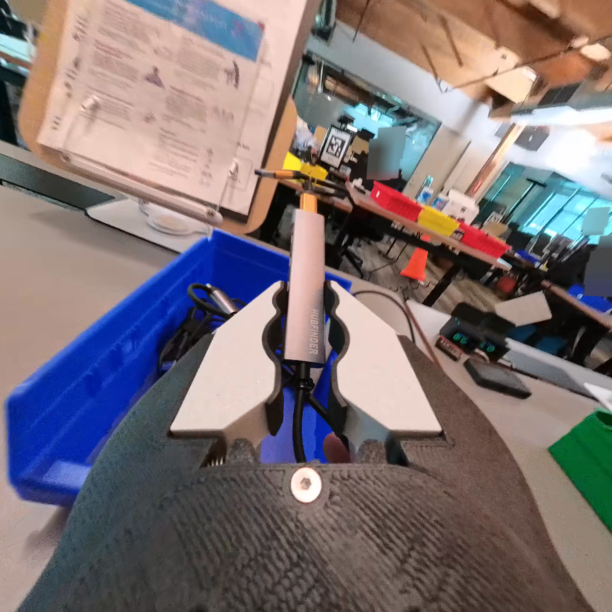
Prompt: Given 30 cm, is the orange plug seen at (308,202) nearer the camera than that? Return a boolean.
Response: True

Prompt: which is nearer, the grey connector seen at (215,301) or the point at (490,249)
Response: The grey connector seen at (215,301)

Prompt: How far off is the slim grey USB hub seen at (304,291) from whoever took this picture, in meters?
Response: 0.137 m

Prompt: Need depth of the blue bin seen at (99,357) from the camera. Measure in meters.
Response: 0.176 m

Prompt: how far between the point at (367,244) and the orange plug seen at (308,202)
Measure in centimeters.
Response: 391.5 cm

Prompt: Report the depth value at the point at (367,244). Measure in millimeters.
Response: 3877 mm

